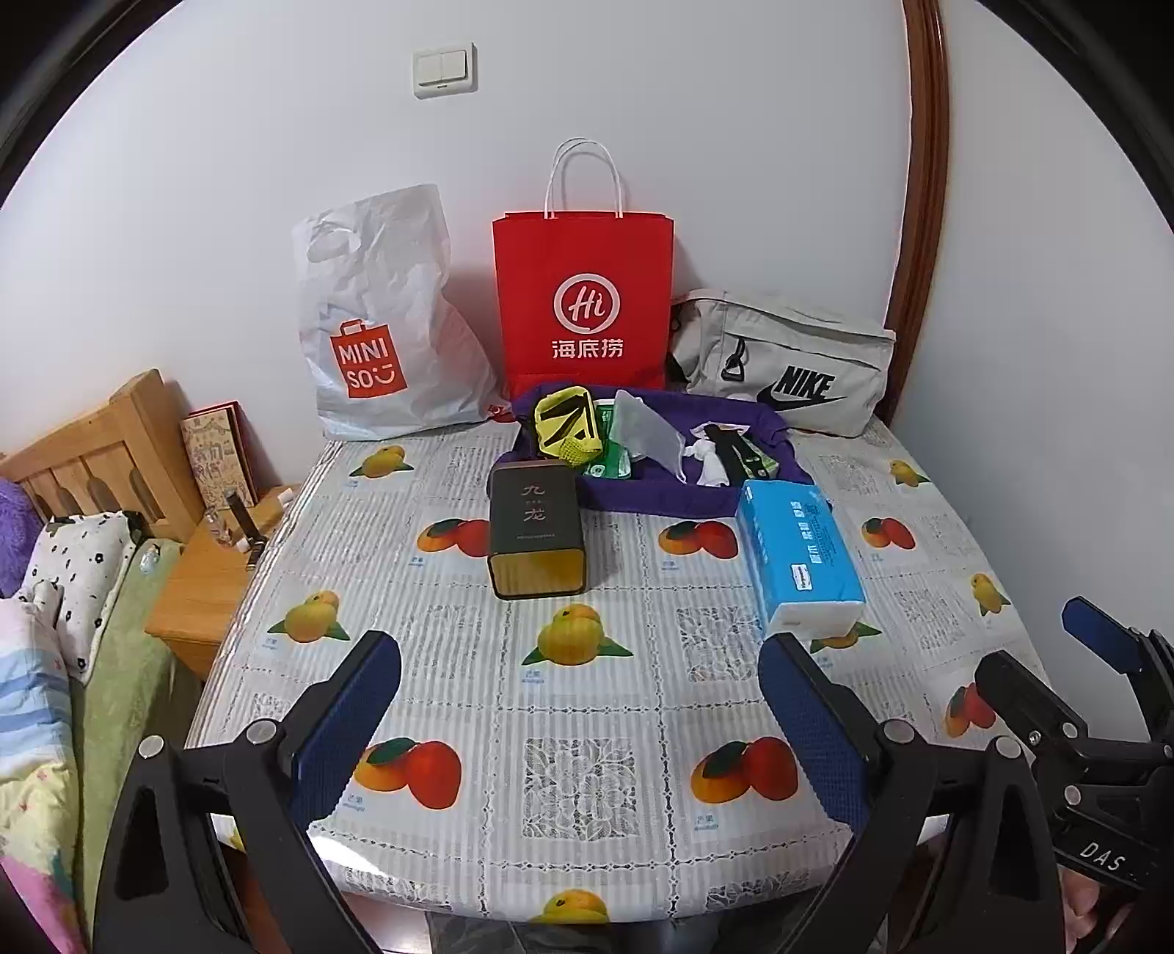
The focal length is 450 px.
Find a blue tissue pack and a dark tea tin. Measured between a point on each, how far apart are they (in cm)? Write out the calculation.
Blue tissue pack: pixel (799, 557), depth ≈ 35.4 cm
Dark tea tin: pixel (535, 531), depth ≈ 37.1 cm
Difference across the image ≈ 22.7 cm
Depth difference = 37.1 − 35.4 = 1.7 cm
Distance = √(difference across the image² + depth difference²) = √(22.7² + 1.7²) = 22.8 cm
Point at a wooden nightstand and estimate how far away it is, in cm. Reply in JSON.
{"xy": [205, 579], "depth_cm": 60.1}
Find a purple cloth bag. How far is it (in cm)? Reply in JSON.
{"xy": [660, 492], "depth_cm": 46.1}
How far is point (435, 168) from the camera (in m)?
0.487
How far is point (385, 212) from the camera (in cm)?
36.9
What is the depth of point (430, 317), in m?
0.465
